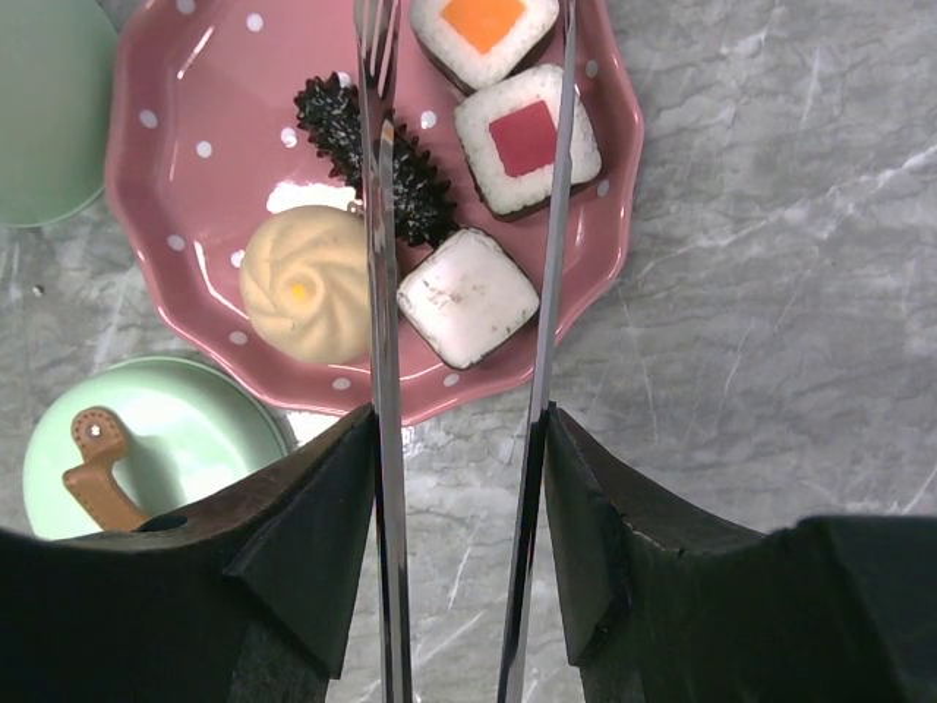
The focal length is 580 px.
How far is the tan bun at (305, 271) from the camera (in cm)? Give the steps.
Physical size ~ 5.4 cm
Opposite edges: (305, 207), (305, 361)
Size in the image = 361 - 207 = 154 px
Distance = focal length * physical size / size in the image = 580 * 5.4 / 154 = 20.3 cm
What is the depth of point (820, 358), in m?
0.229
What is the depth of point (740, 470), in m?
0.237
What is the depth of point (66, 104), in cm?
20.1
